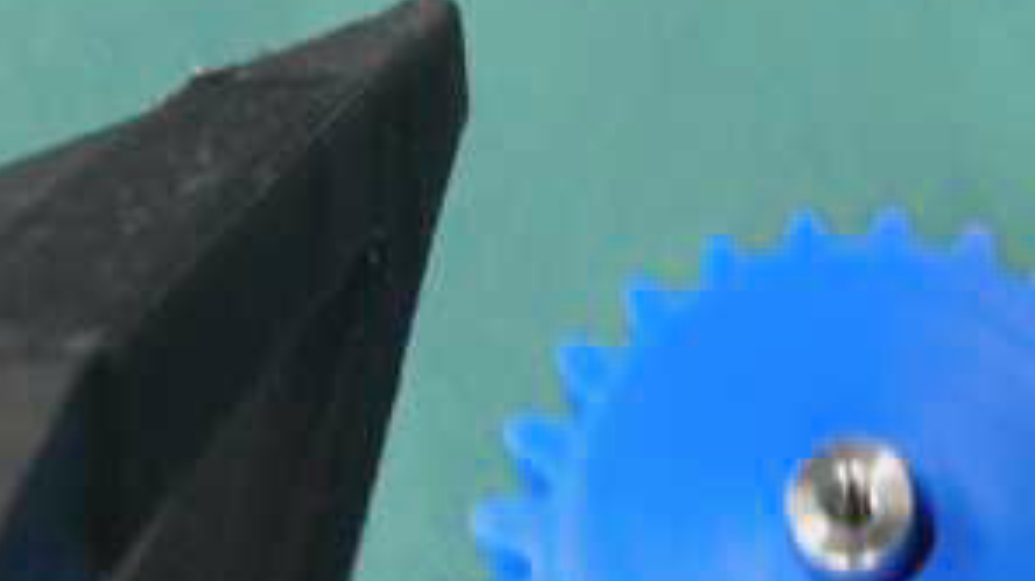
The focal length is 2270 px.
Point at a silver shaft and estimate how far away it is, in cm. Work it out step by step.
Position in the image: (858, 509)
Endpoints: (791, 538), (920, 495)
Span in the image = sqrt((920 - 791)^2 + (538 - 495)^2) = 136 px
True span ≈ 1.2 cm
Distance = focal length * true span / span in the image = 2270 * 1.2 / 136 = 20.0 cm
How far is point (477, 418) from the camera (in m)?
0.264
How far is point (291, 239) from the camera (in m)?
0.119
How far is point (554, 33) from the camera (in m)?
0.291
